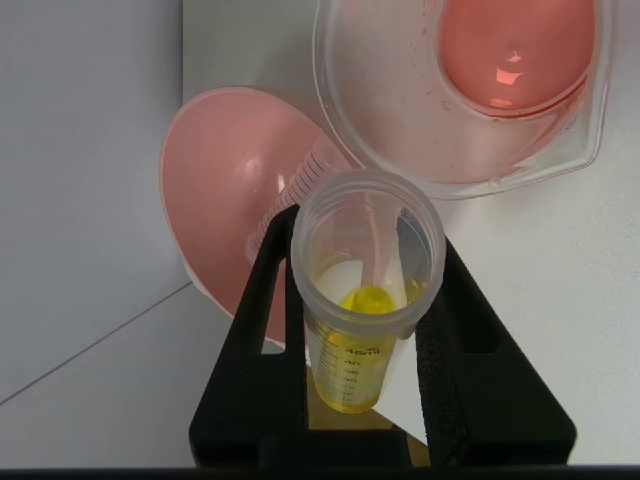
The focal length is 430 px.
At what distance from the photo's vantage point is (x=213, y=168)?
27.4 centimetres

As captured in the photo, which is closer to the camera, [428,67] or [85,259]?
[428,67]

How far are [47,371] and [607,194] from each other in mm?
394

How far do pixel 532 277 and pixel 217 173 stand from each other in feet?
0.656

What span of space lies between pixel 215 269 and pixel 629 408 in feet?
0.854

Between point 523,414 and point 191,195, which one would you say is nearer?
point 523,414

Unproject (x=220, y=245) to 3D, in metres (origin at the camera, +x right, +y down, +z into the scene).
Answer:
(-0.068, 0.003, 0.292)

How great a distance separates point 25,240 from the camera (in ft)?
0.893

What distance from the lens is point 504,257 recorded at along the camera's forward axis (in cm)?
24.6

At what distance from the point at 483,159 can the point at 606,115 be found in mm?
56

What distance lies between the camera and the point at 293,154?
267 millimetres

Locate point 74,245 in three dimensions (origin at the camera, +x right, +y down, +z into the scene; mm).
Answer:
(-176, 4, 305)

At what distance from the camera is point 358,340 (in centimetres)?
9.4

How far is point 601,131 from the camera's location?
19.1 cm

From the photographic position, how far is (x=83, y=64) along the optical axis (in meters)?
0.251

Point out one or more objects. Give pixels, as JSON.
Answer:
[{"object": "clear threaded tube", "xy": [289, 194]}, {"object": "beaker", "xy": [518, 53]}]

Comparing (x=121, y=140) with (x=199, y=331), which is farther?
(x=199, y=331)

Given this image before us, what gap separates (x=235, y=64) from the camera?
285 mm
